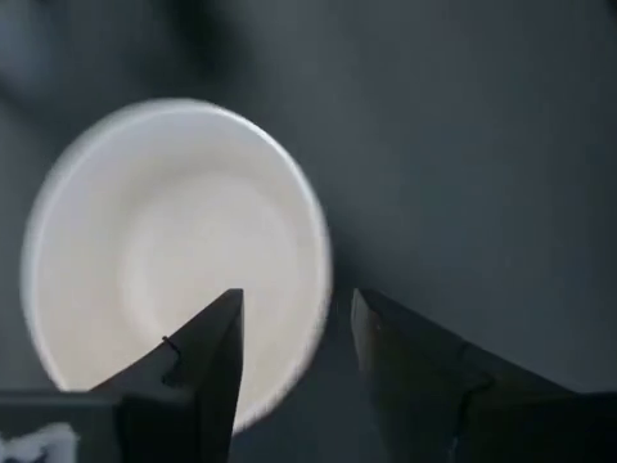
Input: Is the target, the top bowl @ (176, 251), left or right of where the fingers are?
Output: Left, as far as I can tell.
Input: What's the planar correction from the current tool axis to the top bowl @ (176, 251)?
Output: Move the gripper 68 mm left and 61 mm down.
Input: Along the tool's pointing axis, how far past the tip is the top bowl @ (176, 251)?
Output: Around 176 mm forward.
